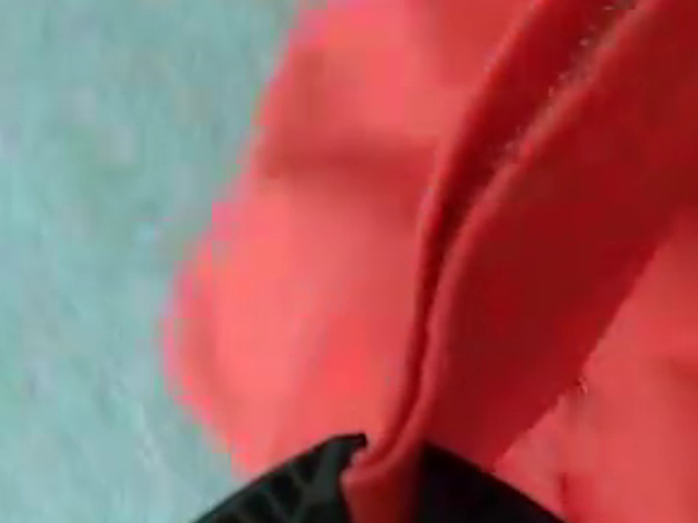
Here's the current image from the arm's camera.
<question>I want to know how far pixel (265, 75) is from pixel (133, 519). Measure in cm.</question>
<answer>The distance from pixel (265, 75) to pixel (133, 519) is 13.1 cm.</answer>
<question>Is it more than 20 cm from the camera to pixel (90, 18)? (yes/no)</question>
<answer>yes</answer>
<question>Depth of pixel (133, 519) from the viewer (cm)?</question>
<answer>Pixel (133, 519) is at a depth of 31.4 cm.</answer>
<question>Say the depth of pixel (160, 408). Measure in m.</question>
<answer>The depth of pixel (160, 408) is 0.308 m.</answer>
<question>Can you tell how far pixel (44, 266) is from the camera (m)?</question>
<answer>The distance from the camera to pixel (44, 266) is 0.337 m.</answer>
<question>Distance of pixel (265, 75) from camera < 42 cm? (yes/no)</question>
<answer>yes</answer>
